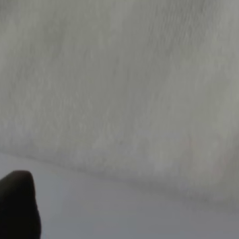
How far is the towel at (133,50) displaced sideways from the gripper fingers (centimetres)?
Approximately 2.8 cm left.

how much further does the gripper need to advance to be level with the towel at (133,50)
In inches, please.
Still 4.0 in.

